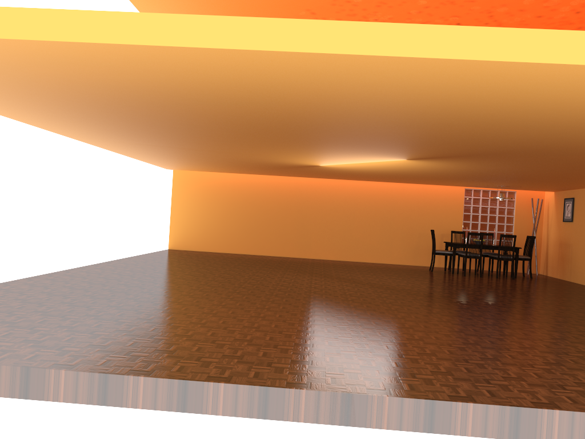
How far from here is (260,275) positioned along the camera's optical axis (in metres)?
7.32

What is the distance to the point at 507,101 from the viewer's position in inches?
130

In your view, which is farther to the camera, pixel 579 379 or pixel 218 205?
pixel 218 205

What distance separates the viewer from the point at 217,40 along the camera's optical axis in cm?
260

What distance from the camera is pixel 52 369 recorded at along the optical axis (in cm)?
265

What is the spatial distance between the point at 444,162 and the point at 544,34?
4.22 m

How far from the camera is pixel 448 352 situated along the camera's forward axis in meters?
3.53

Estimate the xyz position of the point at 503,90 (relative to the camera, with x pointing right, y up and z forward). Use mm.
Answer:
(1268, 777, 3043)

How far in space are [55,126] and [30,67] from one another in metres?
2.62

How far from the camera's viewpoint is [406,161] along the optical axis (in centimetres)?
680

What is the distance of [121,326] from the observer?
12.2ft

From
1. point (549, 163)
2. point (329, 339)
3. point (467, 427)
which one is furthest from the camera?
point (549, 163)

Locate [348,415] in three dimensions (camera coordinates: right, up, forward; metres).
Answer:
(0.28, -0.99, 2.57)

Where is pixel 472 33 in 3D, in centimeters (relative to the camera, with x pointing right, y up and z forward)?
(90, 93, 253)

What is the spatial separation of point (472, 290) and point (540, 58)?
5.18m

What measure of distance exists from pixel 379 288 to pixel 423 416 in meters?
4.23

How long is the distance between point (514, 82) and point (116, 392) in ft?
9.04

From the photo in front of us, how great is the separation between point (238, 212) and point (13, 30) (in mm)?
8443

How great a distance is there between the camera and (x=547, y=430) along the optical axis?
2516 millimetres

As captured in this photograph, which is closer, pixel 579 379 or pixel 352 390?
pixel 352 390

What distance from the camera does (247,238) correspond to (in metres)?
11.1

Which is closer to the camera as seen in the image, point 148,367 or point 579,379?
point 148,367

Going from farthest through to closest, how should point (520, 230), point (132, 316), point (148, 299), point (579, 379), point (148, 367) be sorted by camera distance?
point (520, 230), point (148, 299), point (132, 316), point (579, 379), point (148, 367)
